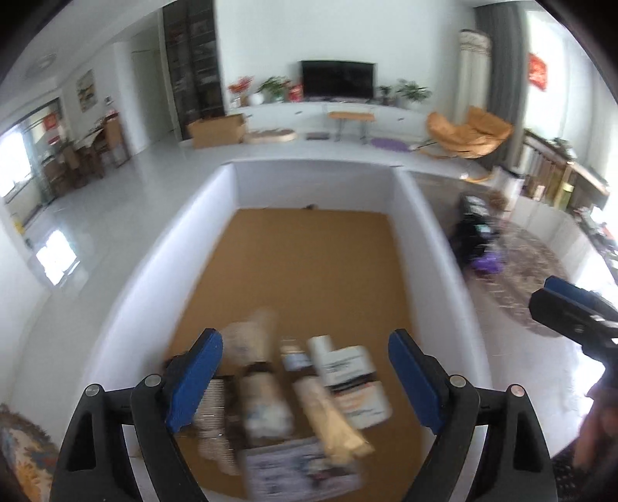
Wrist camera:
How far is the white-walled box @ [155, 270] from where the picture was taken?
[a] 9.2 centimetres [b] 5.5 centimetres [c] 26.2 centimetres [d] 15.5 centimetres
[c] 26.2 centimetres
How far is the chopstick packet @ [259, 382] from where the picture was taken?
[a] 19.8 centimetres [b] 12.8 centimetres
[a] 19.8 centimetres
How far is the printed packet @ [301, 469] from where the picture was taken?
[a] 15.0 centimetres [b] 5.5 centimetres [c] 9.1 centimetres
[a] 15.0 centimetres
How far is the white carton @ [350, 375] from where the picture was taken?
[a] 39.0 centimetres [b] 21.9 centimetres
[b] 21.9 centimetres
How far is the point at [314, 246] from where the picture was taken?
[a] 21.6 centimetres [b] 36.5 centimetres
[b] 36.5 centimetres
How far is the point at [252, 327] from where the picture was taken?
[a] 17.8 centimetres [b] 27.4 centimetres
[b] 27.4 centimetres
